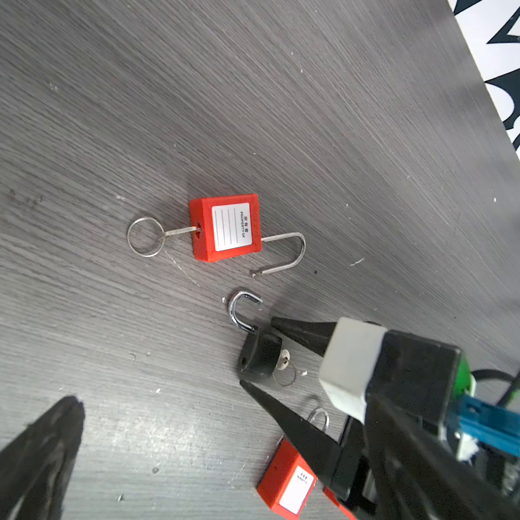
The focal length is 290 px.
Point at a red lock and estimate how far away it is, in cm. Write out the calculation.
Location: (227, 217)
Opposite edges: (223, 197), (229, 257)
Size in pixels = sqrt((229 - 223)**2 + (257 - 197)**2) = 60 px
Physical size ~ 3.8 cm
Distance from the camera = focal length * physical size / size in pixels = 290 * 3.8 / 60 = 18.4 cm
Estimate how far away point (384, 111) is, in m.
0.310
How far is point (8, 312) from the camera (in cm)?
15.3
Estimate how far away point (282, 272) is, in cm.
24.8
